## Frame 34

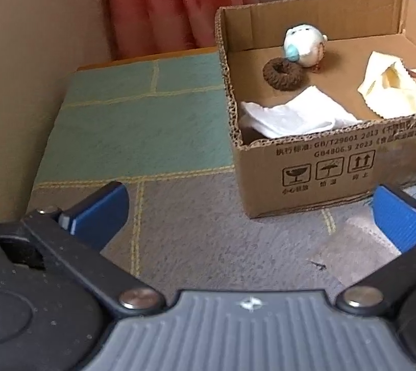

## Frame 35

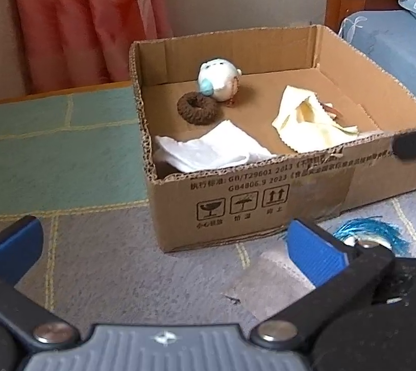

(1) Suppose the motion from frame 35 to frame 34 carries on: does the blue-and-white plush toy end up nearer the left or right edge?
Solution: right
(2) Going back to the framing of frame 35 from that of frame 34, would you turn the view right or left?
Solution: right
